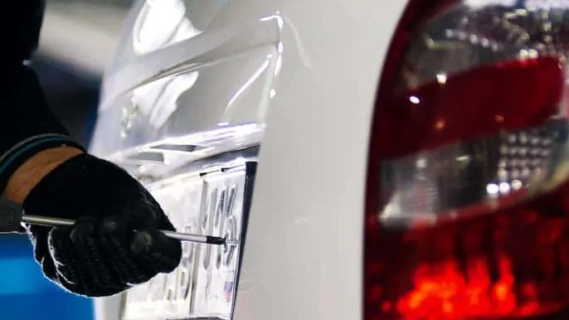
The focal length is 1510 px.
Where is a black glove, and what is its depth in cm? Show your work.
Location: (99, 228)
Edges: (39, 183), (170, 271)
Apparent size = sqrt((170 - 39)^2 + (271 - 183)^2) = 158 px
Physical size ≈ 11.0 cm
Depth = focal length * physical size / apparent size = 1510 * 11.0 / 158 = 105.1 cm
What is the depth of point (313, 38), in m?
0.878
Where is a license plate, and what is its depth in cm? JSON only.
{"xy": [196, 274], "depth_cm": 107.7}
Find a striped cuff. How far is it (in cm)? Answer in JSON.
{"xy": [17, 159], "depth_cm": 111.3}
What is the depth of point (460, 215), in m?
0.828
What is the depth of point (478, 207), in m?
0.826
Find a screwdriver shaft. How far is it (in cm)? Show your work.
Location: (164, 231)
Edges: (21, 218), (232, 243)
Apparent size = sqrt((232 - 21)^2 + (243 - 218)^2) = 212 px
Physical size ≈ 14.3 cm
Depth = focal length * physical size / apparent size = 1510 * 14.3 / 212 = 101.9 cm
